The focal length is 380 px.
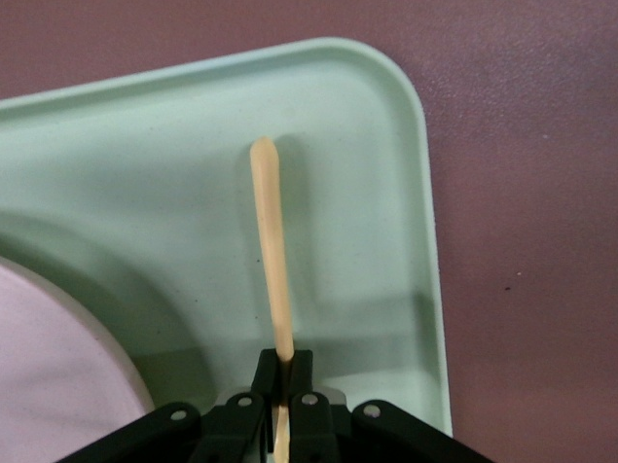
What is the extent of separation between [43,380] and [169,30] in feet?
0.54

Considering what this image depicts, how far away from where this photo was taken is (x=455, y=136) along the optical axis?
142mm

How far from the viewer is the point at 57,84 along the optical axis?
146 millimetres

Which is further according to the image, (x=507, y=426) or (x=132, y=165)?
(x=507, y=426)

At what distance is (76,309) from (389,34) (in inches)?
6.50

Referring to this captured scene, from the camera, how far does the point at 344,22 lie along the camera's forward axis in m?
0.14

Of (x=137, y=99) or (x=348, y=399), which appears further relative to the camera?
(x=348, y=399)

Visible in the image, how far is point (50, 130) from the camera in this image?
0.486 ft

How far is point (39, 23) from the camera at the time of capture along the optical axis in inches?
5.57

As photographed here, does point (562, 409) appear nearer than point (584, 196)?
No

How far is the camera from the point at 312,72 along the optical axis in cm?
13.7

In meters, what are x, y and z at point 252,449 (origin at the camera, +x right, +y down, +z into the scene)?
(-0.015, 0.058, 0.098)

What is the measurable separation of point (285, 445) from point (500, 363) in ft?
0.32

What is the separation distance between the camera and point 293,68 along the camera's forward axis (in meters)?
0.14

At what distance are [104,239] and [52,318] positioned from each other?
44mm

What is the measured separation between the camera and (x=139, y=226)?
0.15m

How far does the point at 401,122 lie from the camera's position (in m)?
0.14

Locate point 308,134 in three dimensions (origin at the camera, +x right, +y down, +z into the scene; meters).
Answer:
(0.000, -0.036, 0.142)

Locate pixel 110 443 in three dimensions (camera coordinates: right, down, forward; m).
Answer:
(-0.052, 0.055, 0.097)

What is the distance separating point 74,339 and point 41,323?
16 millimetres
